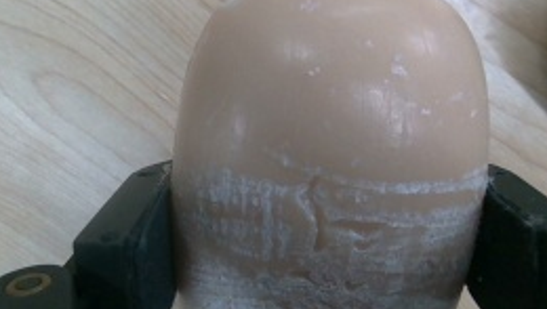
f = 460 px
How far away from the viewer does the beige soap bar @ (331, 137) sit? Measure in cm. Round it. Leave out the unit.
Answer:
6
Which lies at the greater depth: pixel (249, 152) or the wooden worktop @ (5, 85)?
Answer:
wooden worktop @ (5, 85)
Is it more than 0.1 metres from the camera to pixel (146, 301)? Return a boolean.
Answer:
False
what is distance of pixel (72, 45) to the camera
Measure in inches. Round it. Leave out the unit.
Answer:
5
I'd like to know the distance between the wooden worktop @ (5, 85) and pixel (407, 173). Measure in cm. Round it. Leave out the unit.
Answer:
12
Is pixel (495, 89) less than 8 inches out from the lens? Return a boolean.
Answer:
True
